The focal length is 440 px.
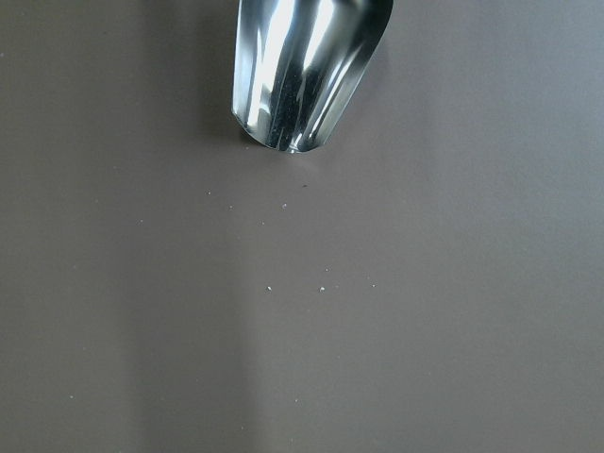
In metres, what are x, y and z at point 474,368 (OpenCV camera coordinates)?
(0.129, 0.108, 0.329)

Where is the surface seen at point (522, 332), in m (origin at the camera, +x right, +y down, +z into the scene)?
(0.164, 0.081, 0.327)

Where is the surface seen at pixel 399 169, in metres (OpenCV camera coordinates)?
(0.071, -0.041, 0.320)

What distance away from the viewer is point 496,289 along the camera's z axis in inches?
12.79

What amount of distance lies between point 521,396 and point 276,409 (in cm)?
18.6

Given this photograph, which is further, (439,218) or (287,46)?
(439,218)

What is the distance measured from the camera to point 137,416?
1.093 feet

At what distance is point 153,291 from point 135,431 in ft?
0.362

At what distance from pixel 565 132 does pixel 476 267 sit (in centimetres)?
11.8

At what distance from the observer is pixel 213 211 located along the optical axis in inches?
12.74

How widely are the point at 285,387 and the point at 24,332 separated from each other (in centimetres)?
20.3

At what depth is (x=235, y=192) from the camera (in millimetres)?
323

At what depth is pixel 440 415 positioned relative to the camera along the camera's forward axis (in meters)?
0.331

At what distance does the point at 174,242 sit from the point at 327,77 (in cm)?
16.1

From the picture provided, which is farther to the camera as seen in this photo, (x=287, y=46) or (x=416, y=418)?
(x=416, y=418)

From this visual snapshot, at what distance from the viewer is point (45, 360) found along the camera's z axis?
331 mm

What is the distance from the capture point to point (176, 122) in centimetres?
32.0

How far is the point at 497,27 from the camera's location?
314 mm

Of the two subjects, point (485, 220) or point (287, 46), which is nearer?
point (287, 46)

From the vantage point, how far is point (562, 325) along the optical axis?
0.326 metres

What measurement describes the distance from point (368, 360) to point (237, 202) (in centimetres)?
15.4
